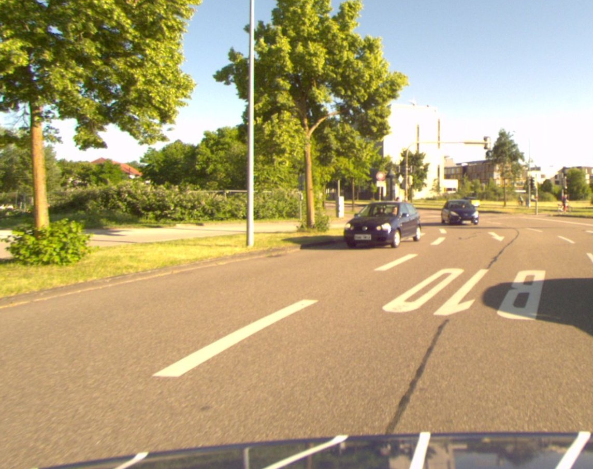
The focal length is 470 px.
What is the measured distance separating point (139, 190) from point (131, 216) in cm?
151

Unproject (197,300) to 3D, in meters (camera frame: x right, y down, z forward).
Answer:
(-1.47, 1.07, 8.66)

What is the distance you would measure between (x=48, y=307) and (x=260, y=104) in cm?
1078

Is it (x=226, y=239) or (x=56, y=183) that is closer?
(x=226, y=239)

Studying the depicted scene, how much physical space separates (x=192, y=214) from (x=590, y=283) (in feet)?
80.7

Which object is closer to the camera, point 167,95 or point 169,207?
point 167,95

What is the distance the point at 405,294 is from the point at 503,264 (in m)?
4.21

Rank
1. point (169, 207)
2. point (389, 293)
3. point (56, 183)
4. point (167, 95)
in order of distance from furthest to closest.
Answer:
point (56, 183), point (169, 207), point (167, 95), point (389, 293)

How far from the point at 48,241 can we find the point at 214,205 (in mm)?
18627

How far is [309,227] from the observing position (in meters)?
19.8

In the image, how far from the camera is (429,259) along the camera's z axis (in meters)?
12.1

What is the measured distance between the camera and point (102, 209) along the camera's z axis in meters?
29.5

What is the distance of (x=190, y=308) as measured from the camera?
26.6ft

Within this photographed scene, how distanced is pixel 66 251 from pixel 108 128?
2.80m

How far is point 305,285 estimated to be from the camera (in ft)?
31.1

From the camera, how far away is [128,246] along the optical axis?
16.9 metres

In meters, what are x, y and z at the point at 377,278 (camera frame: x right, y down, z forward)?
(1.75, 0.91, 9.79)

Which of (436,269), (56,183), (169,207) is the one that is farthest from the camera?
(56,183)

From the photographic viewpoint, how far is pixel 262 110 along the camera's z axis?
1775cm

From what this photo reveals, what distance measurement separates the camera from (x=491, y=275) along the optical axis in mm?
9229

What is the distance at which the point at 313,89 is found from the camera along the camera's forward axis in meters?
20.8

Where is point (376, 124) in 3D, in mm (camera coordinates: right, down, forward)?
(3597, -4814, 20323)

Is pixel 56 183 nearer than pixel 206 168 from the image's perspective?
No
